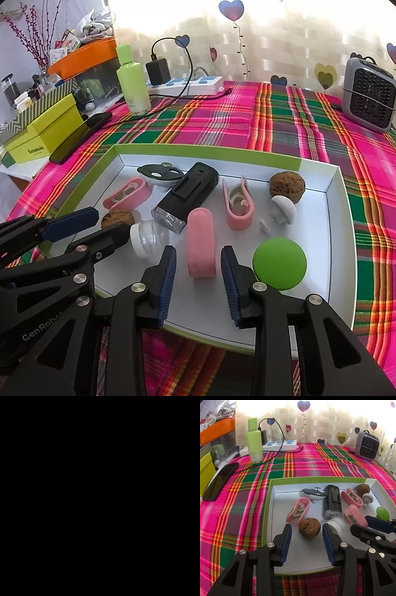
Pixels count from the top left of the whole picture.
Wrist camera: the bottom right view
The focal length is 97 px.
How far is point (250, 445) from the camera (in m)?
0.218
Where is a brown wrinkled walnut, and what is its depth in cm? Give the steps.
Pixel: (309, 527)
Edges: (302, 535), (318, 520)
Size in the image = √((318 − 302)² + (535 − 520)²) = 22 px
Real size ≈ 2.9 cm
Depth = focal length × real size / size in the image = 97 × 2.9 / 22 = 12.8 cm
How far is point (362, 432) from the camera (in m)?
0.282
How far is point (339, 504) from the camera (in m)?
0.151
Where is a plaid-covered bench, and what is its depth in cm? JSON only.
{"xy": [307, 462], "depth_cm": 27.3}
